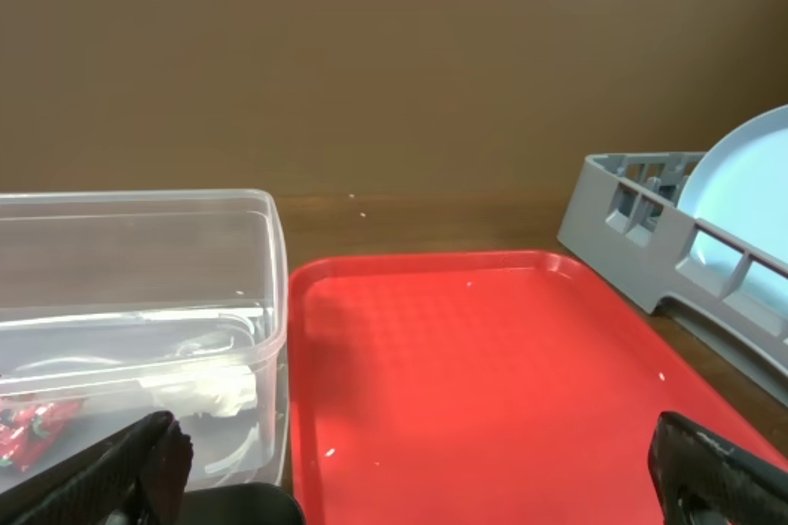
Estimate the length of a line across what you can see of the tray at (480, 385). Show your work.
Actual span ≈ 31.1 cm
Opposite edges: (292, 391), (714, 391)
Span in the image = 714 − 292 = 422 px
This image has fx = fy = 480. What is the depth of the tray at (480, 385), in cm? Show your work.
Distance = focal length × actual span / span in the image = 480 × 31.1 / 422 = 35.4 cm
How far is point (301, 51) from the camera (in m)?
0.52
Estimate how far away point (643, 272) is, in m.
0.46
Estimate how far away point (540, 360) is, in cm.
38.3
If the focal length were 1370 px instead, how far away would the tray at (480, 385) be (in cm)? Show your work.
Distance = focal length × actual span / span in the image = 1370 × 31.1 / 422 = 101.0 cm
